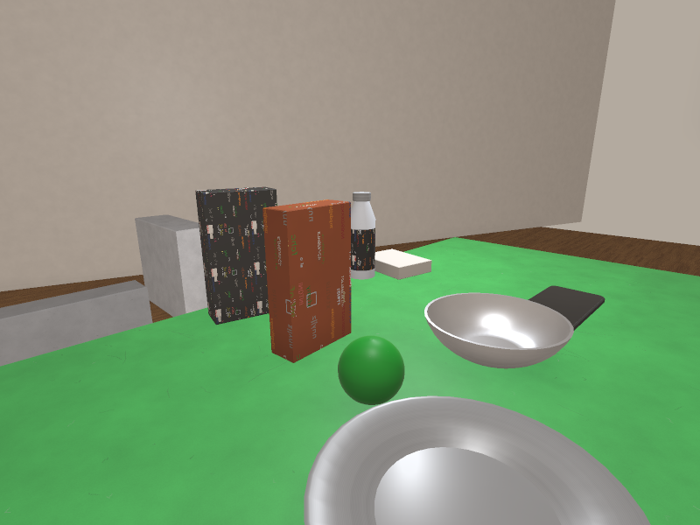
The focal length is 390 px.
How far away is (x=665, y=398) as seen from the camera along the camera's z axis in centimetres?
34.1

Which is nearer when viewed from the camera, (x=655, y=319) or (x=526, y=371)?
(x=526, y=371)

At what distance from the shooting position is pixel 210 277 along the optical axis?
475 millimetres

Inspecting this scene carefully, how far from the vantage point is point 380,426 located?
28.6 centimetres

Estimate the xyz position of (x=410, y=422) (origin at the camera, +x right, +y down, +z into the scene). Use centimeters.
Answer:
(4.5, 11.9, 29.3)

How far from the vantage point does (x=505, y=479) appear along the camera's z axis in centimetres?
25.1

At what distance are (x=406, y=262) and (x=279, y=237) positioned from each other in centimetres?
35.6

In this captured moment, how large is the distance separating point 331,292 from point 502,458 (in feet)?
0.735

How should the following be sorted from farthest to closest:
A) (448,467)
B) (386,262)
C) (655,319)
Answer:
(386,262) → (655,319) → (448,467)

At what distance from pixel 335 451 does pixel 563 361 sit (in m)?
0.269

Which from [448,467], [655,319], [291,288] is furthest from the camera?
[655,319]

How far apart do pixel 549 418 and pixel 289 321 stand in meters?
0.241

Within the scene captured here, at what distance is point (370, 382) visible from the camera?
30.6 cm

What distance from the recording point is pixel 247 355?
1.362 feet

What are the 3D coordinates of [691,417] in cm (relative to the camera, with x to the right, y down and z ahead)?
(27.4, 12.5, 31.6)

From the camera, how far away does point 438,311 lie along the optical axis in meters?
0.454

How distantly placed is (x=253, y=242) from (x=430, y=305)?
22.8cm

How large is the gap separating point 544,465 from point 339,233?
10.56 inches

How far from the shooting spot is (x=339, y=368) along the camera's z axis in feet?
1.070

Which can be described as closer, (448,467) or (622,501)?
(622,501)

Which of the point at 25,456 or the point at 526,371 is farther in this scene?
the point at 526,371

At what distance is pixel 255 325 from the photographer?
0.489m

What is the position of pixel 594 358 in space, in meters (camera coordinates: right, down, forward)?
(0.253, 0.099, 0.408)
